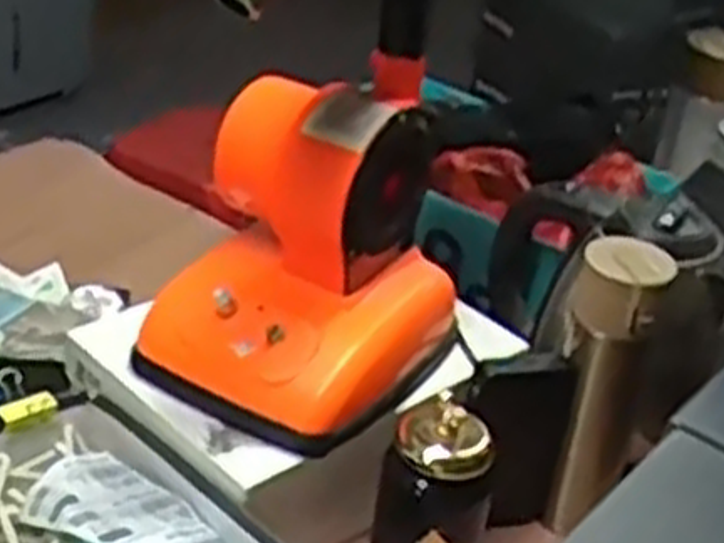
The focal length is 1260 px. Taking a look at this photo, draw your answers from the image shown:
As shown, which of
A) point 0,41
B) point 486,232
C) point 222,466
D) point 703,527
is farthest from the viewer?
point 0,41

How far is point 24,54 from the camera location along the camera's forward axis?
108.35 inches

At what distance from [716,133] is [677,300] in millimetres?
314

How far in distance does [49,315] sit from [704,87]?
677 millimetres

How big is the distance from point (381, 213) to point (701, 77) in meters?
0.459

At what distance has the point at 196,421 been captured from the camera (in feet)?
2.854

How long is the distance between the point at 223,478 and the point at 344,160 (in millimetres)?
228

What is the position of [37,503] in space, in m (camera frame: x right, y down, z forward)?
(-0.220, 0.157, 0.844)

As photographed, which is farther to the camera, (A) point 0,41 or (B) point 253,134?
(A) point 0,41

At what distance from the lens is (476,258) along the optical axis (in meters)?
1.115

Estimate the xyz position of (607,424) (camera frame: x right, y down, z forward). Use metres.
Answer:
(0.185, 0.116, 0.958)

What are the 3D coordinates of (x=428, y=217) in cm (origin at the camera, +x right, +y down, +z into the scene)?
(5.9, -4.9, 112.3)

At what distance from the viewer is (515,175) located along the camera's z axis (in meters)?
1.103

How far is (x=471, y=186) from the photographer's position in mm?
1114

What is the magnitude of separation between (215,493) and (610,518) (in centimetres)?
36.0

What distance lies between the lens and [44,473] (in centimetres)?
86.2

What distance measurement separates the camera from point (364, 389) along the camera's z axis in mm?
886

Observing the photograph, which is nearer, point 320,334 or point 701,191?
point 320,334

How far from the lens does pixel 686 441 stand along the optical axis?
63.4 cm

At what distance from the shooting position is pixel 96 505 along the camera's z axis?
32.53 inches

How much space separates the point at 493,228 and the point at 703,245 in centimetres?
20.5

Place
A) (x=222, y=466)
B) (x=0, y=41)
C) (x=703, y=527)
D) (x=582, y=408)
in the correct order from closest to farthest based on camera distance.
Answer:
(x=703, y=527)
(x=222, y=466)
(x=582, y=408)
(x=0, y=41)

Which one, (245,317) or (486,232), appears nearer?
(245,317)
